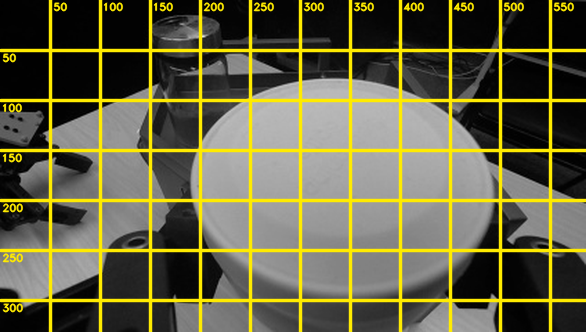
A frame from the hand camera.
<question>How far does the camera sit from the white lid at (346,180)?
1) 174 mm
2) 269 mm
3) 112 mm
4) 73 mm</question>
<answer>4) 73 mm</answer>
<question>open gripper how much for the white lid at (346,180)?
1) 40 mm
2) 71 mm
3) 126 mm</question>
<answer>2) 71 mm</answer>
